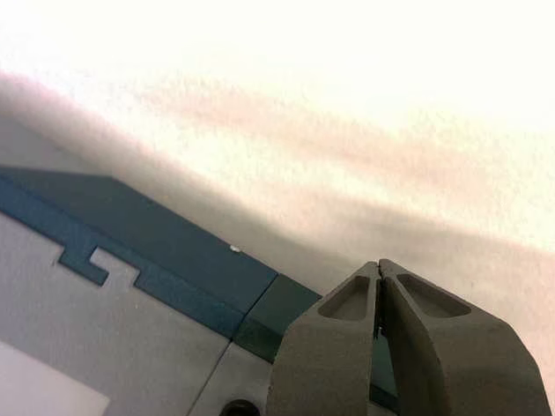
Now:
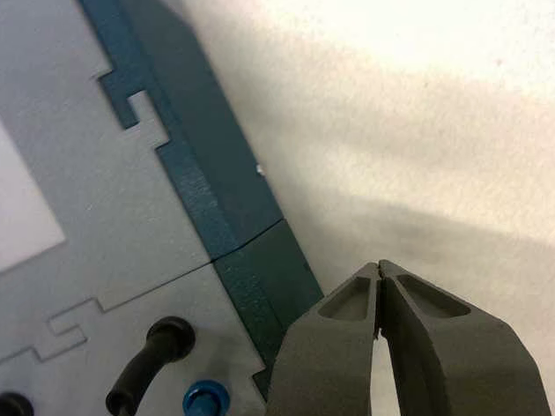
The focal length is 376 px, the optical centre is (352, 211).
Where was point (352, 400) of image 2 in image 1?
on the gripper
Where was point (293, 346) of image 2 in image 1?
on the gripper
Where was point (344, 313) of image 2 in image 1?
on the gripper
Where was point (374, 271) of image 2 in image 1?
on the gripper
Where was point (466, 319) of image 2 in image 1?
on the gripper
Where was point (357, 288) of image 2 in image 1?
on the gripper
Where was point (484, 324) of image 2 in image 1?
on the gripper
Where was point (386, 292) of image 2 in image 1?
on the gripper
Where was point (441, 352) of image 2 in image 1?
on the gripper
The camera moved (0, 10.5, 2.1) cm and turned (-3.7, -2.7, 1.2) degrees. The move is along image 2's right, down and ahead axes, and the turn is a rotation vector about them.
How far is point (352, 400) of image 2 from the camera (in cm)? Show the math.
Match in image 1: it moves with the camera, so can't triangulate
Depth ≈ 6.9 cm
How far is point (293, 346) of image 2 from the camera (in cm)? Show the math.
Match in image 1: it moves with the camera, so can't triangulate
Depth ≈ 7.4 cm
